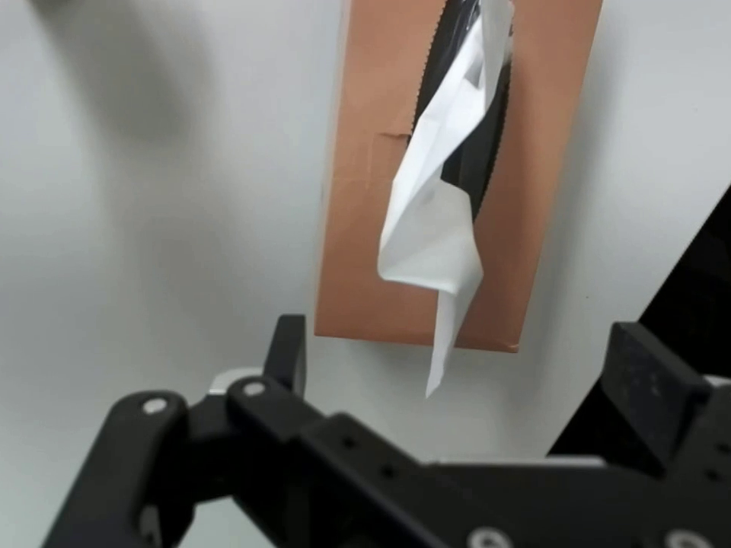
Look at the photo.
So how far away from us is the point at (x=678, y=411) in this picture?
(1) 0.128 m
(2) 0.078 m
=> 1
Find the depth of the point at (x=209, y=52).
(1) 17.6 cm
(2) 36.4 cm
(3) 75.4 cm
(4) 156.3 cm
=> 2
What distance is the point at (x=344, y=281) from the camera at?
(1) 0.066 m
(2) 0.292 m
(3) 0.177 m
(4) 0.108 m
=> 2
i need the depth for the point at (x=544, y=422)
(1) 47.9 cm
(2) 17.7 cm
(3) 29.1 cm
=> 1
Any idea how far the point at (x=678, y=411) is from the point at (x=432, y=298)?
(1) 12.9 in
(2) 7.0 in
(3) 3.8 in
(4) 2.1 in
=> 2
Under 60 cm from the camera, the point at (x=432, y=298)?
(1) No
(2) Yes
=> 2
